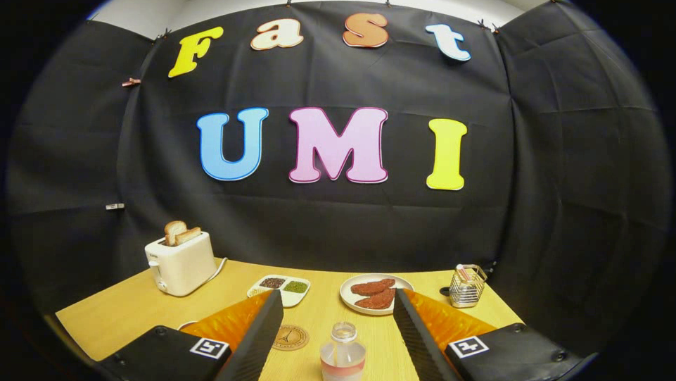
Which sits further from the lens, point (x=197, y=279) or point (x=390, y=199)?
point (x=390, y=199)
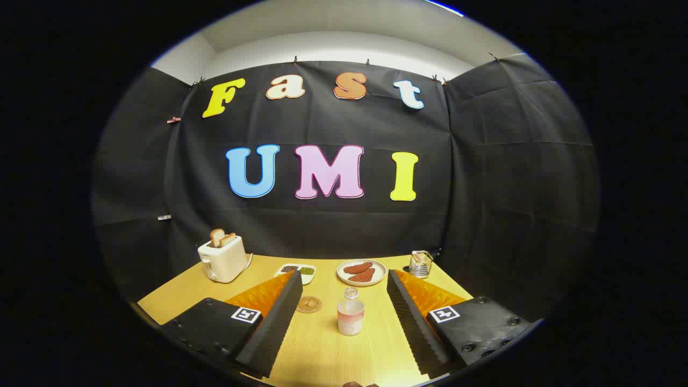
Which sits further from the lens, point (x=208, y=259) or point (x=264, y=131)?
point (x=264, y=131)
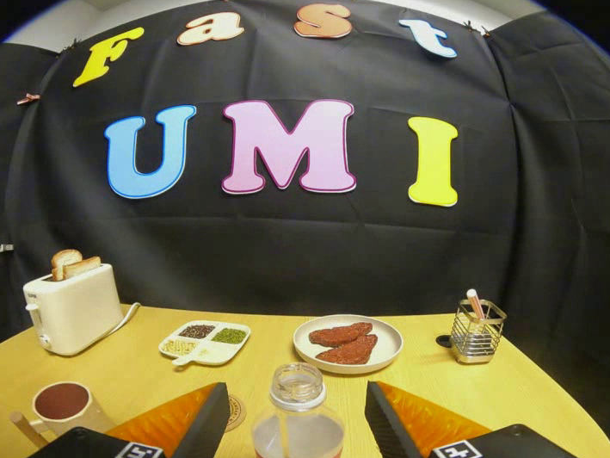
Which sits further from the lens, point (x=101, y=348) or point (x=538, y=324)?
point (x=538, y=324)
